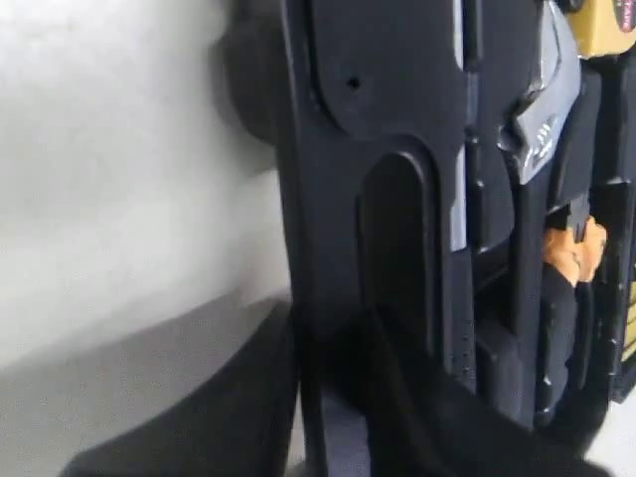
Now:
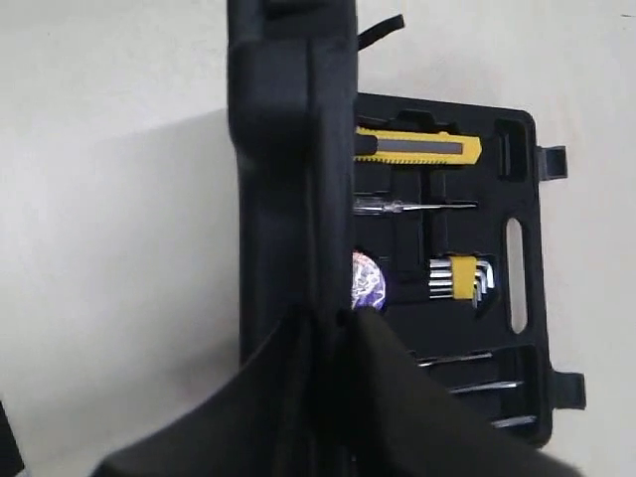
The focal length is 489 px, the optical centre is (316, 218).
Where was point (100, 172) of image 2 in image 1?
[34, 285]
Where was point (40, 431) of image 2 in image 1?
out of view
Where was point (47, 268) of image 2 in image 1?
out of view
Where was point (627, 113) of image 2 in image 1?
out of view
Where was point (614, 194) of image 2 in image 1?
out of view
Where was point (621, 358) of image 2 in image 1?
out of view
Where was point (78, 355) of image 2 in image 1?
out of view
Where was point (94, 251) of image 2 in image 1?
out of view
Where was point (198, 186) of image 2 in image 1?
[280, 277]
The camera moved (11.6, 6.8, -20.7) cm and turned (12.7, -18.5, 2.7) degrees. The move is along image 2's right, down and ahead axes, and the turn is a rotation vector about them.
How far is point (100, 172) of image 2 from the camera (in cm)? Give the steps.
In image 1: (34, 285)
Lens distortion: small
Corrected for the turn = (34, 285) rotated by (-12.7, 18.5, -2.7) degrees = (213, 395)
Parallax in y = 395 - 172 = 223 px
Pixels from centre = 395 - 218 = 177 px
Depth = (focal length * move down - pixels from centre * move ahead) / parallax = (489 * 6.8 - 177 * (-20.7)) / 223 = (3325.2 - (-3663.9)) / 223 = 6989.1 / 223 = 31.3 cm
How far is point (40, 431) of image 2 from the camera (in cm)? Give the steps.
In image 1: out of view, so can't triangulate
Estimated depth: about 29.4 cm
